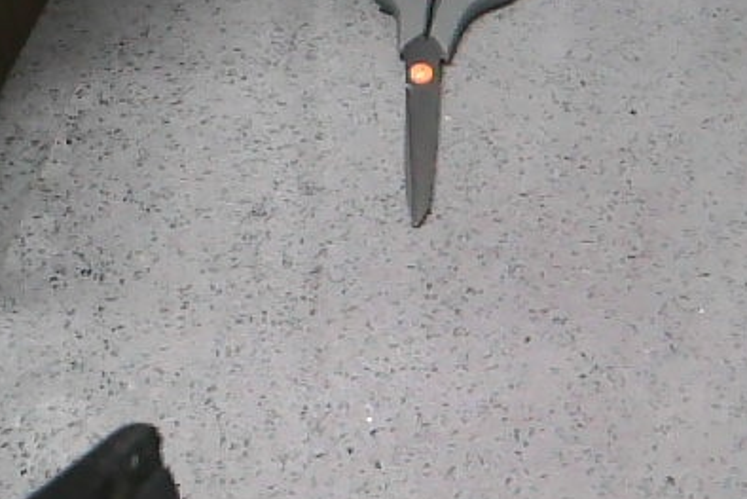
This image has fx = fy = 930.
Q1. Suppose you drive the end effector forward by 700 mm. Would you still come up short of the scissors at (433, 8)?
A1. nope

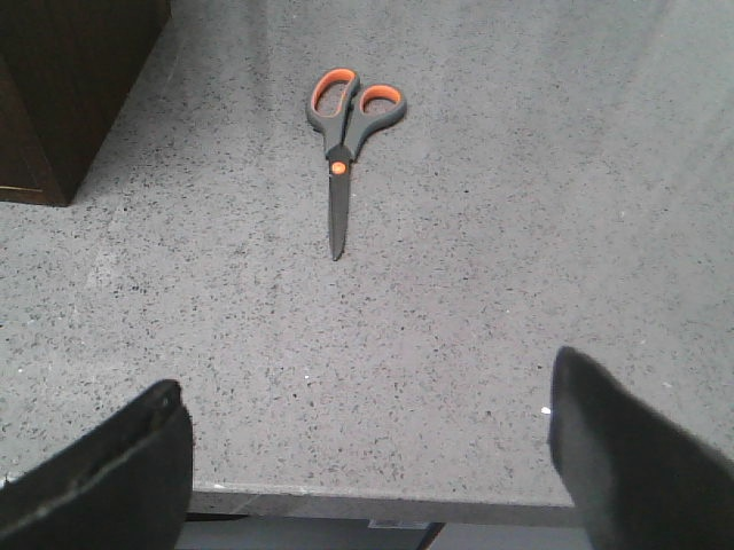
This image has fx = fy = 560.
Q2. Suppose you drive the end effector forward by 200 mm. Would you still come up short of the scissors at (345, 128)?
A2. yep

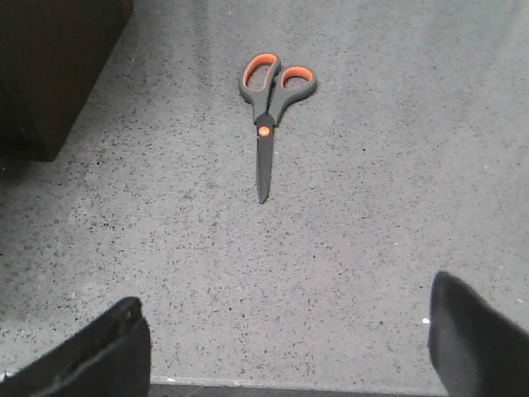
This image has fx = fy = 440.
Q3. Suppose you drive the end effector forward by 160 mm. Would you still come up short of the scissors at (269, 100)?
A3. yep

